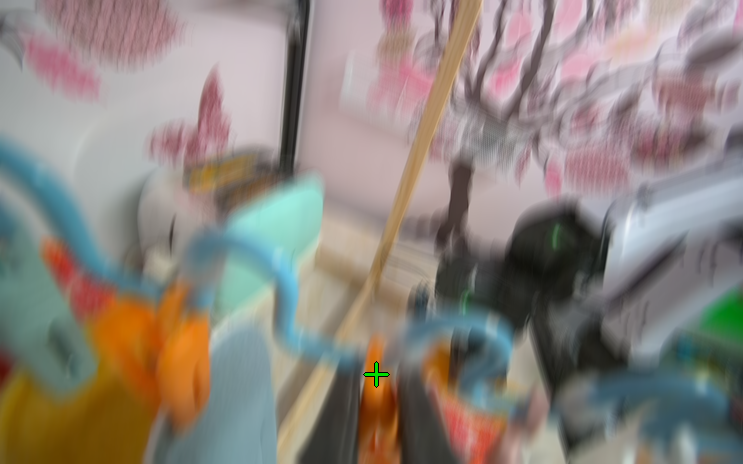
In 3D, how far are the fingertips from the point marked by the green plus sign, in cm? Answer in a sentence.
The Euclidean distance from the gripper fingertips to the point marked by the green plus sign is 1.8 centimeters.

